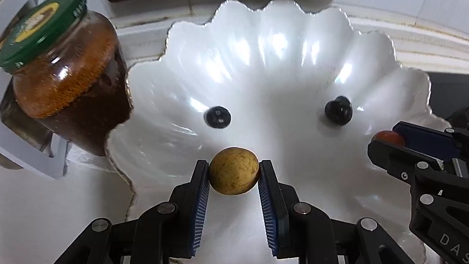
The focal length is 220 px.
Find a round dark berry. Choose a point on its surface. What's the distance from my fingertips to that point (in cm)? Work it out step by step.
Where the fingertips would meet: pixel (232, 167), depth ~ 13.1 cm
Round dark berry: pixel (217, 116), depth ~ 20.0 cm
Forward = object depth - fingertip depth = 20.0 - 13.1 = 6.9 cm
Right of the fingertips ~ -1.4 cm
Down from the fingertips ~ -2.8 cm
Straight-line distance = sqrt(forward**2 + right**2 + down**2) = sqrt(6.9**2 + (-1.4)**2 + (-2.8)**2) = 7.6 cm
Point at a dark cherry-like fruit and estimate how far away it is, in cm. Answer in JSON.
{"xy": [338, 110], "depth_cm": 18.9}
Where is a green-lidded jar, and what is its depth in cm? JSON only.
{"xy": [69, 77], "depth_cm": 11.6}
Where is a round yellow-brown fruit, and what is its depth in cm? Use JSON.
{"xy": [234, 176], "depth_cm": 10.4}
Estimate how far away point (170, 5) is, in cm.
23.5
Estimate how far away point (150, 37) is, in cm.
25.3
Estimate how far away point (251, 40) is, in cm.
23.1
